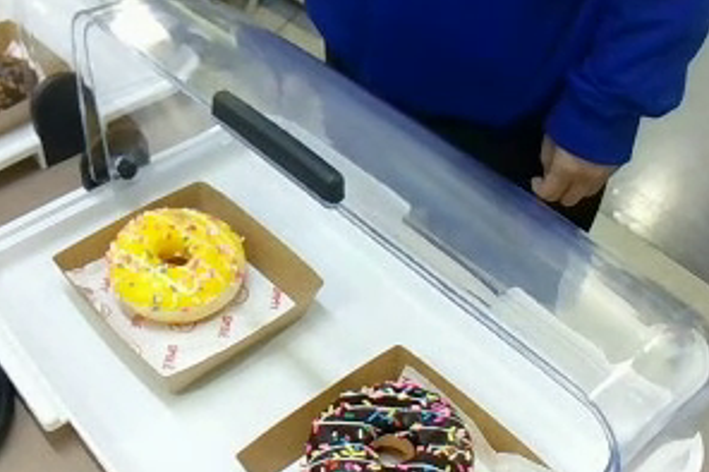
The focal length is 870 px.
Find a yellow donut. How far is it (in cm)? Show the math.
Location: (176, 259)
Edges: (108, 265), (245, 265)
Apparent size = 245 − 108 = 137 px
Physical size ≈ 9.2 cm
Distance = focal length × physical size ÷ apparent size = 870 × 9.2 ÷ 137 = 58.4 cm
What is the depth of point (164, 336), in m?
0.565
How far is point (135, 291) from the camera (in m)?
0.568
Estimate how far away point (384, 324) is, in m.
0.577
